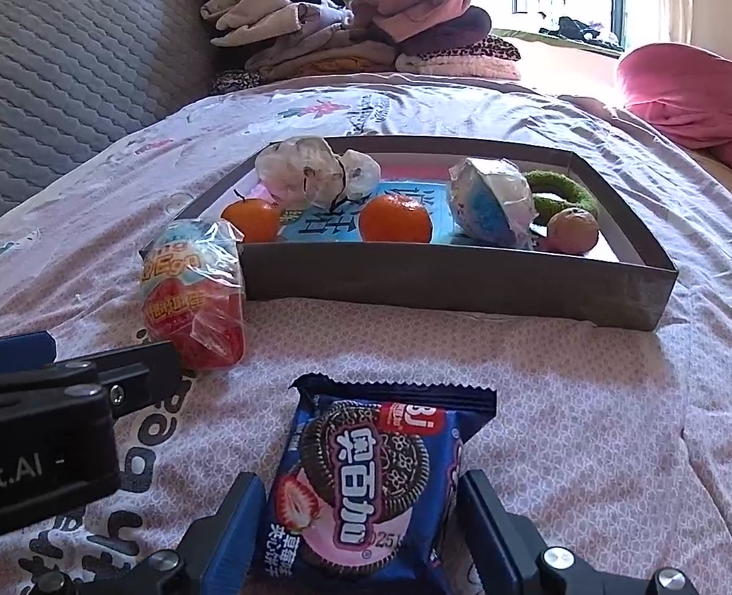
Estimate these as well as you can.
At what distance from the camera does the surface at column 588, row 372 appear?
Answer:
6.1 in
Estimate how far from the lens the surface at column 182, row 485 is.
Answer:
4.9 in
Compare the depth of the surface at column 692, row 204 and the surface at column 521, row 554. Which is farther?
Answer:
The surface at column 692, row 204
